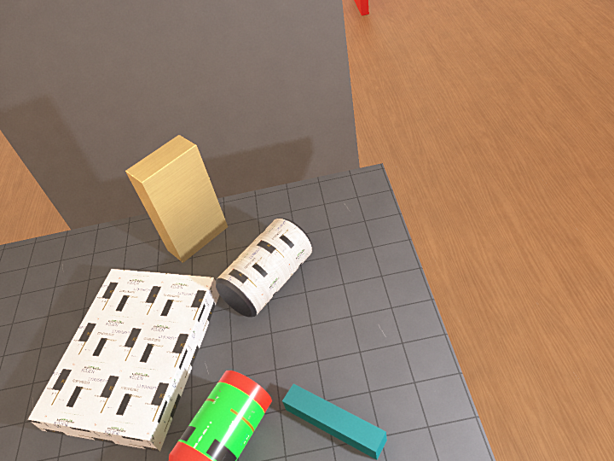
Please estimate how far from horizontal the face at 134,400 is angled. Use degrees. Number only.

0

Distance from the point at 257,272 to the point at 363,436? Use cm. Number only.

22.3

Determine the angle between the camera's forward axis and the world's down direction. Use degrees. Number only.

43

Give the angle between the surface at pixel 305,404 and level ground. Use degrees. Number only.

0

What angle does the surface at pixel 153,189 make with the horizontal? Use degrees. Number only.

90

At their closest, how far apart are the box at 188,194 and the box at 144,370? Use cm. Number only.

4.2

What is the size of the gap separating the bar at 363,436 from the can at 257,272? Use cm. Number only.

10.4

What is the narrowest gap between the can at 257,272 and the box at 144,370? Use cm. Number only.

0.9

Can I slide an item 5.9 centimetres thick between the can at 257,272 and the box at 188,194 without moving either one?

Yep

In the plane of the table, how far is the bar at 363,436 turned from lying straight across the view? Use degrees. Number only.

32

